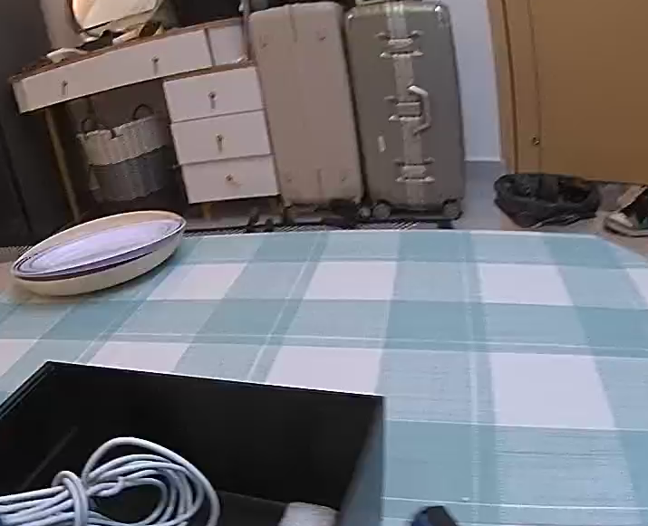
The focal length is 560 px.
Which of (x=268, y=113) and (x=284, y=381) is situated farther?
(x=268, y=113)

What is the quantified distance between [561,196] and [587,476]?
3.655ft

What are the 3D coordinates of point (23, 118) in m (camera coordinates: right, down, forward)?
(-1.208, -0.659, 2.035)

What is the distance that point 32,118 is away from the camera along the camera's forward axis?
6.812 ft

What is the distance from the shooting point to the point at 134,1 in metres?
2.124

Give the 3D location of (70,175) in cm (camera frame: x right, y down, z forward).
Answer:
(-107.5, -41.6, 222.7)

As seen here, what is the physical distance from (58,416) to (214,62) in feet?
5.802

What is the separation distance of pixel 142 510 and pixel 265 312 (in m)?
0.224

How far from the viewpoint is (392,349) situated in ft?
1.259

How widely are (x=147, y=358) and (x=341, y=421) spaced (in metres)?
0.225

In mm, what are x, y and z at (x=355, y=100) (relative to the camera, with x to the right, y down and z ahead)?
(120, -544, 1806)

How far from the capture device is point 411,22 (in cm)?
163.6

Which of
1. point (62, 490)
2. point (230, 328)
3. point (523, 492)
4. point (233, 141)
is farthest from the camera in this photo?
point (233, 141)

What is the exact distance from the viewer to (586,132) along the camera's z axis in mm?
2153

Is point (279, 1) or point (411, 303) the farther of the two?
point (279, 1)

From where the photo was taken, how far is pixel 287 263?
1.752ft

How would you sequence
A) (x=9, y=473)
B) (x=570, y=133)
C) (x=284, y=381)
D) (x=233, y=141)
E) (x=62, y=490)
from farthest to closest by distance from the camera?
(x=570, y=133) > (x=233, y=141) > (x=284, y=381) > (x=9, y=473) > (x=62, y=490)

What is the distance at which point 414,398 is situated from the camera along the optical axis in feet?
1.084

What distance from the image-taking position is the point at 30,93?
6.324 ft

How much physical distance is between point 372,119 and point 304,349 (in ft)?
5.005

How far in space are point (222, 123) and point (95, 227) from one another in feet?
4.380

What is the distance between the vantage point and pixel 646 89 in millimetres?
2011

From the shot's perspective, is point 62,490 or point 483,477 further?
point 483,477
